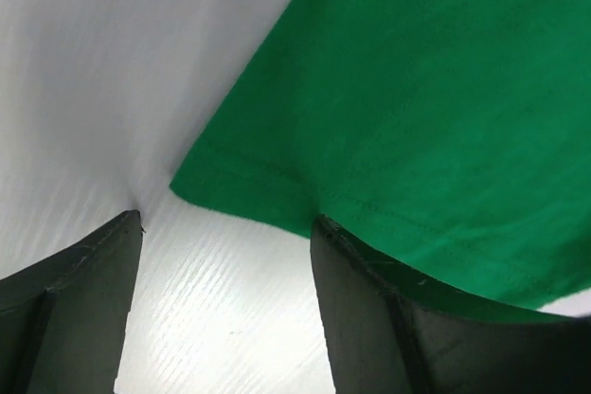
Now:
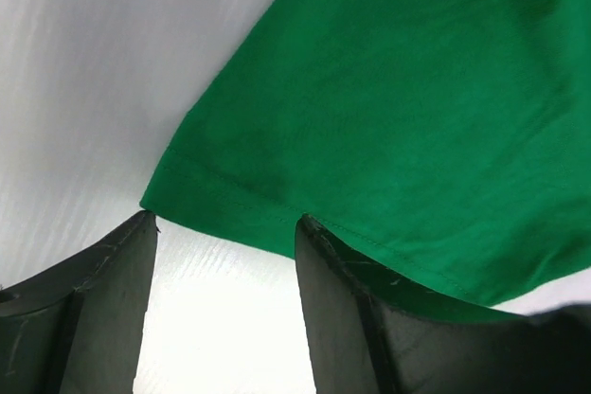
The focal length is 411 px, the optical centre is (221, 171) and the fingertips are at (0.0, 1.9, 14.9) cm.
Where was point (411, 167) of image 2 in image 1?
[476, 143]
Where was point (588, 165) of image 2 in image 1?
out of view
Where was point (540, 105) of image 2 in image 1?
out of view
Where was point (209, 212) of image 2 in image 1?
[246, 200]
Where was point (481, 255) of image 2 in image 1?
[554, 239]
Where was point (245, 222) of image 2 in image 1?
[287, 209]
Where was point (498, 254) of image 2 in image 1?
[574, 237]
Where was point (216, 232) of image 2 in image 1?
[255, 218]
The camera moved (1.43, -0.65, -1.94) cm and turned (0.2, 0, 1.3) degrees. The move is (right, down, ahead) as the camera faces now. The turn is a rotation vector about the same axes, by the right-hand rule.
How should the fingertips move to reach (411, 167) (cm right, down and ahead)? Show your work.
In image 1: (476, 143)
Lens distortion: small
Without the rotation = (476, 143) rotated by (-0.2, 0, -1.3) degrees = (475, 139)
Shift in x = 475 - 411 = 64 px
Pixels from centre = 475 - 221 = 254 px
Depth = (focal length * move right - pixels from centre * move ahead) / shift = (411 * 1.43 - 254 * (-1.94)) / 64 = (587.73 - (-492.76)) / 64 = 1080.49 / 64 = 16.9 cm
Right of the camera = (x - centre x) * depth / focal length = (411 - 221) * 16.9 / 411 = 7.8 cm
Down from the camera = (y - centre y) * depth / focal length = (167 - 171) * 16.9 / 411 = -0.2 cm
Offset = (right, down, depth) - fingertips = (7.8, -0.2, 16.9) - (0.0, 1.9, 14.9) = (7.8, -2.1, 2.0) cm
Between the fingers? no
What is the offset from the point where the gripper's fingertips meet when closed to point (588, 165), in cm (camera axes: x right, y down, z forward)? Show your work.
In image 1: out of view, so can't triangulate
Estimated depth ~ 16.3 cm
Right of the camera ~ 14.8 cm
Down from the camera ~ -0.2 cm
Offset = (right, down, depth) - fingertips = (14.8, -0.2, 16.3) - (0.0, 1.9, 14.9) = (14.8, -2.1, 1.4) cm
Between the fingers? no
